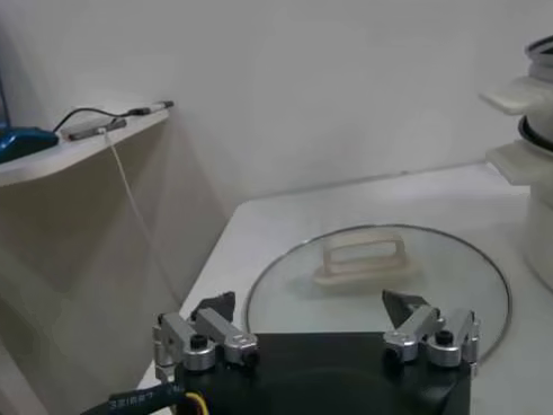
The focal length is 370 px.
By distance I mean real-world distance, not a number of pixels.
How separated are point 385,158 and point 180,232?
0.470 m

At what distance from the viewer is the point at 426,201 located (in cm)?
58.2

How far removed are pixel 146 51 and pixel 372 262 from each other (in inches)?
22.72

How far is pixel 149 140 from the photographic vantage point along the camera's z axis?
0.766m

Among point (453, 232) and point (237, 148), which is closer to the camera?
point (453, 232)

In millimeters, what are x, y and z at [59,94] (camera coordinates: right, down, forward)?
(-442, -230, 766)

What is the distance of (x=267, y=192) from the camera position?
766mm

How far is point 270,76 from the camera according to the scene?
0.677m

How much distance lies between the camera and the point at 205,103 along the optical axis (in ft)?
2.359

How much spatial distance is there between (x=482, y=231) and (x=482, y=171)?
0.210 m

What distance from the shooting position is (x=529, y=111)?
0.894 ft

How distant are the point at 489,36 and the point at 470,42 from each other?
0.030m

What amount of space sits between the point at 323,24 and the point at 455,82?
248 mm

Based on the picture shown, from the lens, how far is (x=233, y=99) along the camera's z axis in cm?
70.7

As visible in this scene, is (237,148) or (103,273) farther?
(103,273)

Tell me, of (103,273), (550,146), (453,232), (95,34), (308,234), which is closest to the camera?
(550,146)

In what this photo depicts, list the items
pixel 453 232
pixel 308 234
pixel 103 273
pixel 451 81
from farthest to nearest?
pixel 103 273 > pixel 451 81 > pixel 308 234 > pixel 453 232

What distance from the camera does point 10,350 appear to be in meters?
1.088

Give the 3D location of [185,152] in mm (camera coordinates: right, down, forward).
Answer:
(-186, -111, 765)

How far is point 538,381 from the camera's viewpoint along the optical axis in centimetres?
27.1

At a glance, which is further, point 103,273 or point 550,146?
point 103,273

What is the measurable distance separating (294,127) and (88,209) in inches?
19.80

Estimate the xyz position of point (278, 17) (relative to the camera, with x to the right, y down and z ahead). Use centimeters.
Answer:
(0.4, -32.5, 63.5)
